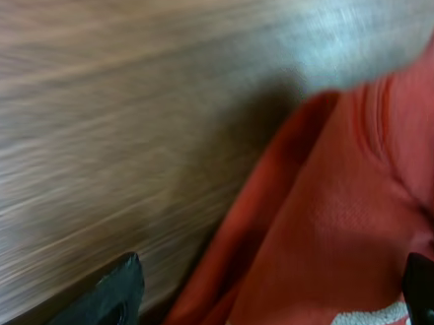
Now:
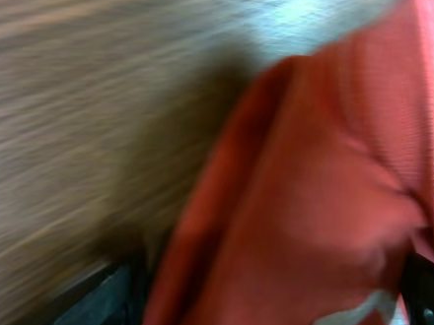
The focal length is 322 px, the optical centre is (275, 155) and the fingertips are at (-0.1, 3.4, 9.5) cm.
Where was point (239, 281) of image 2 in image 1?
[271, 269]
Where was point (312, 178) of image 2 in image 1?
[342, 189]
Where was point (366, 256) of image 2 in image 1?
[383, 261]
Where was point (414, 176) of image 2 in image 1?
[428, 197]
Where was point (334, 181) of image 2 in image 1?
[359, 193]
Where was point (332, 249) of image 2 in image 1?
[355, 251]
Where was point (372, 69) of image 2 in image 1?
[396, 107]
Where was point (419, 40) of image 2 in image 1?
out of view
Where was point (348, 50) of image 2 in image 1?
[377, 90]
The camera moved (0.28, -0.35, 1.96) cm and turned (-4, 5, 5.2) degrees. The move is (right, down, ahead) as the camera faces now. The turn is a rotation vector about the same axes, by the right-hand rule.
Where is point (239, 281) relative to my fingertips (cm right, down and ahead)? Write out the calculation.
Same point in image 1: (271, 269)
Lens distortion: small
With the camera's turn undone = (271, 269) rotated by (4, -5, -5.2) degrees = (252, 246)
Parallax in y = 246 - 281 = -35 px
Pixels from centre = 246 - 155 = 91 px
Depth = (focal length * move down - pixels from centre * move ahead) / parallax = (322 * (-0.35) - 91 * 1.96) / (-35) = (-112.7 - 178.36) / (-35) = -291.06 / (-35) = 8.3 cm
Right of the camera = (x - centre x) * depth / focal length = (239 - 275) * 8.3 / 322 = -0.9 cm
Down from the camera = (y - centre y) * depth / focal length = (281 - 155) * 8.3 / 322 = 3.2 cm
From the fingertips = (right, down, depth) - fingertips = (-0.9, 3.2, 8.3) - (-0.1, 3.4, 9.5) = (-0.8, -0.2, -1.2) cm
Between the fingers? yes
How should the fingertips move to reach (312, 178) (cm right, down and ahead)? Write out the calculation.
Same point in image 1: (342, 189)
Lens distortion: small, but there's too little parallax to triangulate reliably
Depth by eye ~ 8.7 cm
Right of the camera = (x - centre x) * depth / focal length = (312 - 275) * 8.7 / 322 = 1.0 cm
Down from the camera = (y - centre y) * depth / focal length = (178 - 155) * 8.7 / 322 = 0.6 cm
From the fingertips = (right, down, depth) - fingertips = (1.0, 0.6, 8.7) - (-0.1, 3.4, 9.5) = (1.1, -2.8, -0.8) cm
Between the fingers? no
